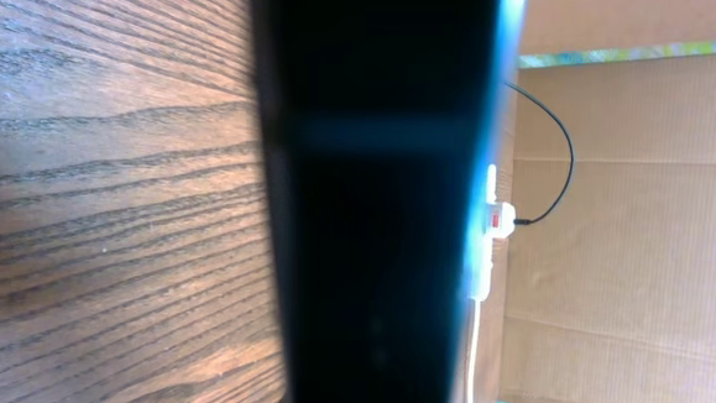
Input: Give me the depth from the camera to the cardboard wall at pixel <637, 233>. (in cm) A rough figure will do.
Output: 83 centimeters.
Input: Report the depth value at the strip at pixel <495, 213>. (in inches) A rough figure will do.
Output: The camera is 23 inches from the strip at pixel <495, 213>.
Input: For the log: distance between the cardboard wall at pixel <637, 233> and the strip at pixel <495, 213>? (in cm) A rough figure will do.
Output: Somewhere around 47 centimeters.
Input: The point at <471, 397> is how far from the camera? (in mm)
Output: 686 millimeters, roughly.
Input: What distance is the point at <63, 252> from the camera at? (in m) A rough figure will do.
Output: 0.13 meters, roughly.
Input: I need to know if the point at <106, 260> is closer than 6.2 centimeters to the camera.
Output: No
